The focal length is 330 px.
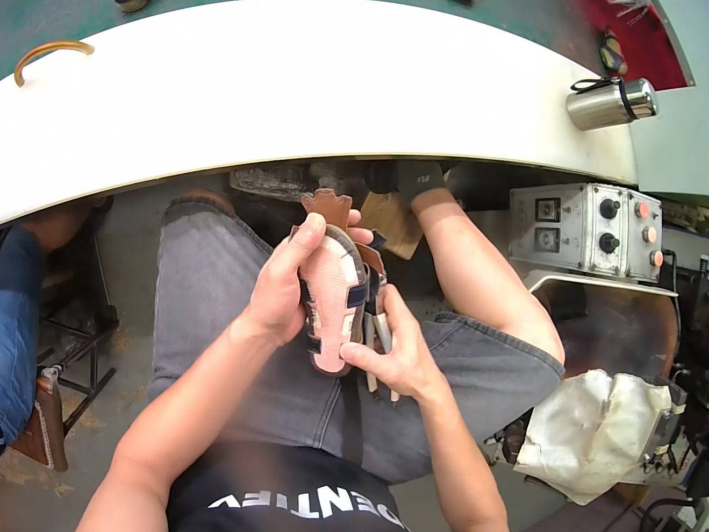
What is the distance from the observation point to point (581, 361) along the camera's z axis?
0.554 meters

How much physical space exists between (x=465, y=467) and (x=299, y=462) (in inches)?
7.66

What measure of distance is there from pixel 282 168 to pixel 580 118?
827mm

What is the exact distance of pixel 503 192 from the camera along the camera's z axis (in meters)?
1.238

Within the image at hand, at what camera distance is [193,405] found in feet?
0.878

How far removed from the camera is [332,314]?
0.315 meters

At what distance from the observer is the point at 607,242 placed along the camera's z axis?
21.25 inches

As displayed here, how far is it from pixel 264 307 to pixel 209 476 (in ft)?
0.661

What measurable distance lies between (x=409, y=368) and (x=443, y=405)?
0.216 ft

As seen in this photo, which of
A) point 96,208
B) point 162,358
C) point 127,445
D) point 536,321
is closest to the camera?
point 127,445

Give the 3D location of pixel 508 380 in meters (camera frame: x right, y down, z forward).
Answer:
(0.210, 0.145, 0.388)

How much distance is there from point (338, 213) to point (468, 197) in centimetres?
109.0

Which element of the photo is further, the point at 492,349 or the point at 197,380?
the point at 492,349

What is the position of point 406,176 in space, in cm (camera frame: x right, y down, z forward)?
(9.7, -16.4, 58.7)

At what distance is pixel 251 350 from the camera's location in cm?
29.1

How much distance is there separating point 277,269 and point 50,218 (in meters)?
0.716

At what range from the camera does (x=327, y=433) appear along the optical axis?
14.21 inches

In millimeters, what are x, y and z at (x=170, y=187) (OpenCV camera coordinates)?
(-631, -292, 1010)

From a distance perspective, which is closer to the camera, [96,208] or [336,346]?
[336,346]

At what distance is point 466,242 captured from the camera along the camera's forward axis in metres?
0.492

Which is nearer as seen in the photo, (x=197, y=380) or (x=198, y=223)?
(x=197, y=380)

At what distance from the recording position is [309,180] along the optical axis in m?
1.012

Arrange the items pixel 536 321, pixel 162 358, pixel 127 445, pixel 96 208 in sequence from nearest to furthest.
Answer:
pixel 127 445 → pixel 162 358 → pixel 536 321 → pixel 96 208
